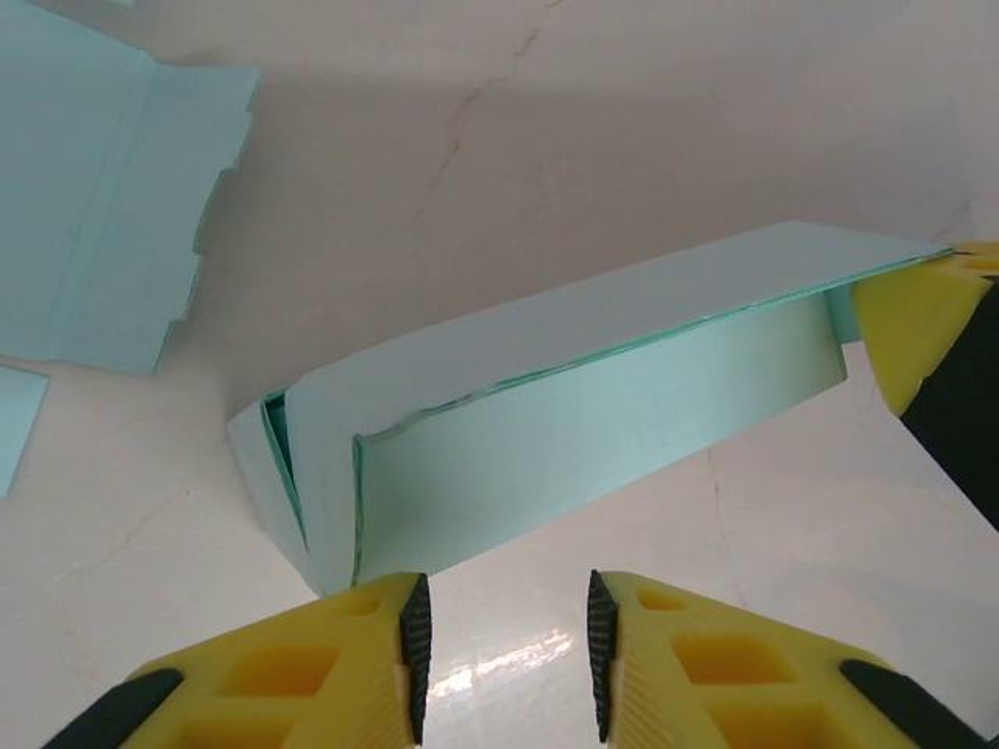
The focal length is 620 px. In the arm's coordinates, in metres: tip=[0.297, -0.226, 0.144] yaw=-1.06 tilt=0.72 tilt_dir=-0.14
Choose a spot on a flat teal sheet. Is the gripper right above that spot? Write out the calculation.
Flat teal sheet: pixel (110, 203)
Where the gripper would land: (442, 569)
Gap right in the picture ≈ -0.068 m
Gap up in the picture ≈ 0.096 m
Picture right, in the arm's axes = (cos(yaw), sin(yaw)) = (cos(-1.06), sin(-1.06)) = (0.489, -0.872)
Picture up, in the arm's axes = (-sin(yaw), cos(yaw)) = (0.872, 0.489)
Move = gap right * picture right + gap up * picture up = -0.068 * (0.489, -0.872) + 0.096 * (0.872, 0.489) = (0.050, 0.106) m
Target = tip + move = (0.297, -0.226) + (0.050, 0.106) = (0.347, -0.120) m
Length of the move = sqrt(0.050^2 + 0.106^2) = 0.117 m
Lined up (within 0.02 m)? 0.117 >= 0.02, so no
